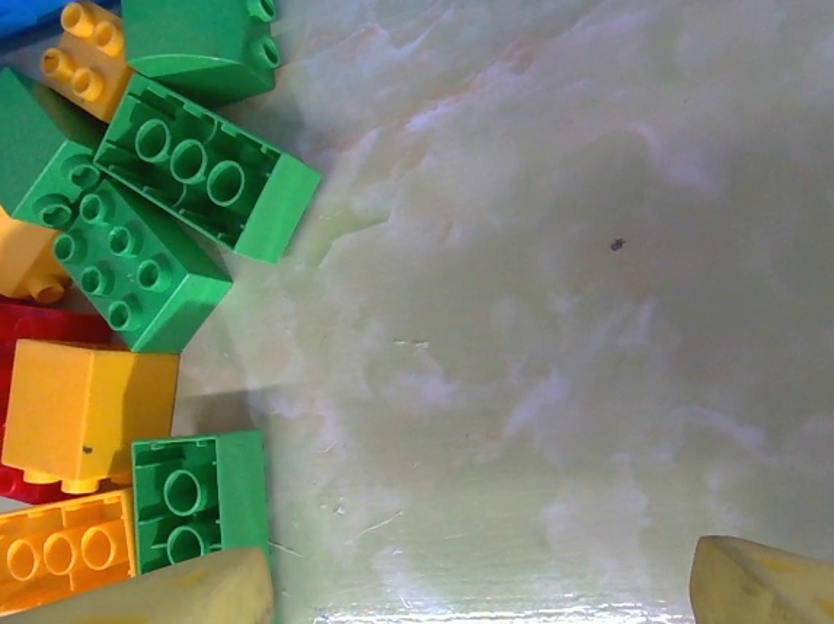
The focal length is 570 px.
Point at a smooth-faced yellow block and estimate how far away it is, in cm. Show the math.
Pixel: (82, 402)
Opposite edges: (80, 492), (98, 348)
Size in pixels = √((98 - 80)² + (492 - 348)²) = 145 px
True size ≈ 4.3 cm
Depth = focal length × true size / size in pixels = 570 × 4.3 / 145 = 16.9 cm
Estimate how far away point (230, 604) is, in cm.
8.0
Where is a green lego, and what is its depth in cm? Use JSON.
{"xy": [211, 173], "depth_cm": 16.3}
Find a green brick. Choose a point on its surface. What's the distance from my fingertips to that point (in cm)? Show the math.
Where the fingertips would meet: pixel (480, 570), depth ≈ 9.3 cm
Green brick: pixel (143, 274), depth ≈ 16.8 cm
Ahead = object depth - fingertip depth = 16.8 - 9.3 = 7.5 cm
Right of the fingertips ≈ -9.9 cm
Down from the fingertips ≈ -5.9 cm
Straight-line distance = √(ahead² + right² + down²) = √(7.5² + (-9.9)² + (-5.9)²) = 13.8 cm
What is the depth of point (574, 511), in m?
0.149
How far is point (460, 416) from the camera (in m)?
0.160
